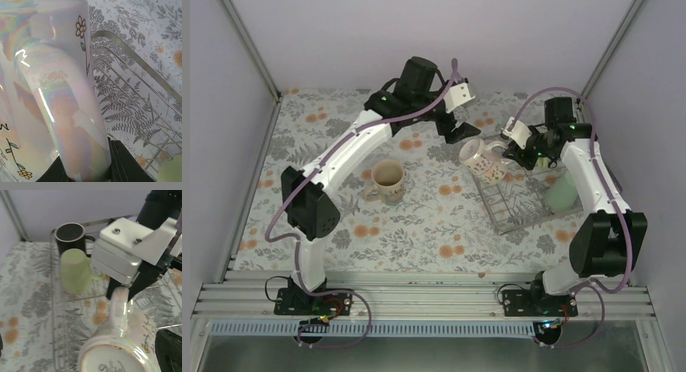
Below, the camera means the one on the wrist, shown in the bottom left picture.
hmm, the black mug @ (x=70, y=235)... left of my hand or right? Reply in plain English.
Left, I think.
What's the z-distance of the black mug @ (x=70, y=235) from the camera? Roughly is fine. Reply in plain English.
It's 434 millimeters away.
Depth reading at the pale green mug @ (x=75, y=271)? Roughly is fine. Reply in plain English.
406 millimeters.
